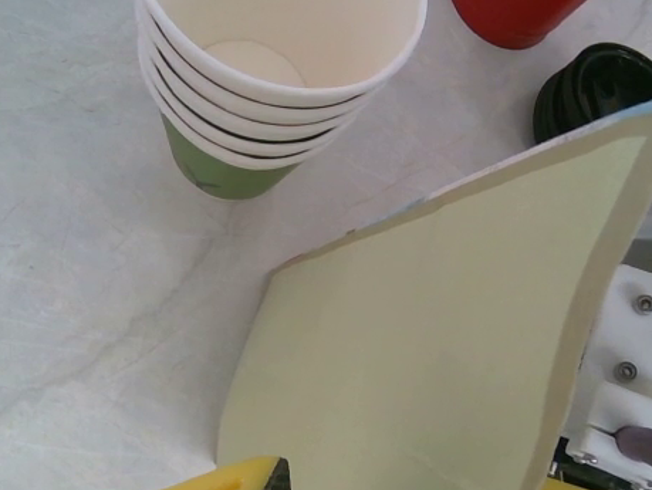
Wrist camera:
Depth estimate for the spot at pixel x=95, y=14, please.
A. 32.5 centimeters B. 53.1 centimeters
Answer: A. 32.5 centimeters
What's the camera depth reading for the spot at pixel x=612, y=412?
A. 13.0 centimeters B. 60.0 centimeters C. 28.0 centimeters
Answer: A. 13.0 centimeters
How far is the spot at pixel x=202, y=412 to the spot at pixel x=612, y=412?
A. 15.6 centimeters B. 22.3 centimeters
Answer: B. 22.3 centimeters
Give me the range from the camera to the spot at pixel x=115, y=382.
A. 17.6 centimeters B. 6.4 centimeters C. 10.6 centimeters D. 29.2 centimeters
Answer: D. 29.2 centimeters
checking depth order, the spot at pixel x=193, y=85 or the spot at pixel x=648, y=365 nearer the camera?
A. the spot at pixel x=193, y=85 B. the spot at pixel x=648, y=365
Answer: B. the spot at pixel x=648, y=365
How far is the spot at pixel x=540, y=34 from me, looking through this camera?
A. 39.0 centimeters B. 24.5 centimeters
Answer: A. 39.0 centimeters
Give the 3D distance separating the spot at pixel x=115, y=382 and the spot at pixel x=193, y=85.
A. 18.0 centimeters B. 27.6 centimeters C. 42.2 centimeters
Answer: A. 18.0 centimeters
